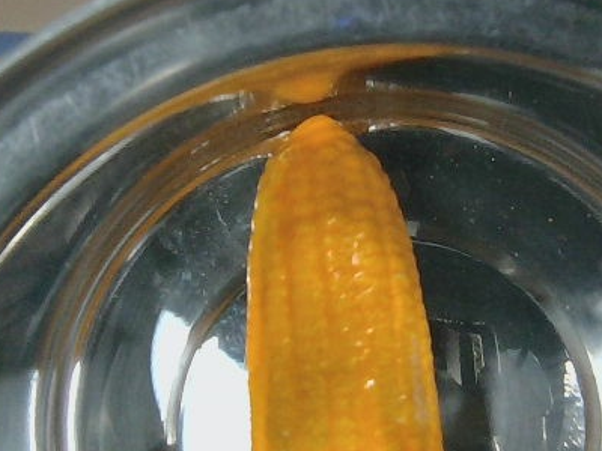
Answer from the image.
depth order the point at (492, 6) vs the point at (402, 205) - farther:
point at (402, 205)
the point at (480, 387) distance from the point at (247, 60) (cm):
14
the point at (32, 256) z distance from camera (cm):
16
